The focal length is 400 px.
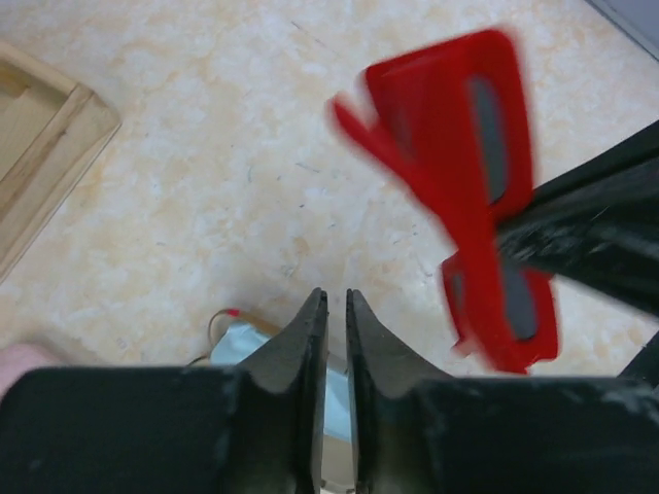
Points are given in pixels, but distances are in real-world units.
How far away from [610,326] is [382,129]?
14.43 inches

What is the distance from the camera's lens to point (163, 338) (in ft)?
1.130

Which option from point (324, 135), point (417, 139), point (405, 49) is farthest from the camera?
point (405, 49)

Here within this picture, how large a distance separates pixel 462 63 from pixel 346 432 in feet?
0.998

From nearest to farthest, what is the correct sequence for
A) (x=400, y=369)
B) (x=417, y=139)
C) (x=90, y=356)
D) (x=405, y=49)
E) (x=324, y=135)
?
(x=400, y=369) < (x=417, y=139) < (x=90, y=356) < (x=324, y=135) < (x=405, y=49)

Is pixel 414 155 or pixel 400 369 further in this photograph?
pixel 414 155

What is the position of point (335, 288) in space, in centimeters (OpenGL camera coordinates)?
(0.0, -3.7, -36.2)

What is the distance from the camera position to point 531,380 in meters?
0.034

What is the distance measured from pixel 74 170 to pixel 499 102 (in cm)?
37.7

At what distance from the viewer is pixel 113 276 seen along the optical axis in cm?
35.4

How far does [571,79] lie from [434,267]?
0.851ft

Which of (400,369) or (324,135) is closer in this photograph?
(400,369)

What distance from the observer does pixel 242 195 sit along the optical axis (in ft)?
1.235

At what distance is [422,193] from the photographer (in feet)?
0.380

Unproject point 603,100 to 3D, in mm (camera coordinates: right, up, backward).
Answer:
(284, 156, -419)

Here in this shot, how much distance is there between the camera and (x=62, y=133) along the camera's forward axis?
327mm

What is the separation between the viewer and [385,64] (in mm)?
107

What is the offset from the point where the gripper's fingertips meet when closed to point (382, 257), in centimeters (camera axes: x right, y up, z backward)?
(4.3, 1.0, -22.1)

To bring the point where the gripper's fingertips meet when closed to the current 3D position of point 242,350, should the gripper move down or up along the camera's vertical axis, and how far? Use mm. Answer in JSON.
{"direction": "down", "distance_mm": 62}

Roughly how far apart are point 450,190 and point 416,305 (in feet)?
0.857

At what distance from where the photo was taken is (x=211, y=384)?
0.035m

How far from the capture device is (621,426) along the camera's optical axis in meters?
0.031

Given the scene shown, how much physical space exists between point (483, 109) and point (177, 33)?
1.339 ft

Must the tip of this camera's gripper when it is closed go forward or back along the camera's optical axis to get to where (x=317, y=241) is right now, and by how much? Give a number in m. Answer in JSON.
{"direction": "forward", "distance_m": 0.221}

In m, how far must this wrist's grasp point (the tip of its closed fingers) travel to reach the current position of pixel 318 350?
0.044

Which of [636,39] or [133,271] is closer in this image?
[133,271]

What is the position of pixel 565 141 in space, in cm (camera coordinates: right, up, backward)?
(23.6, 10.8, -40.6)
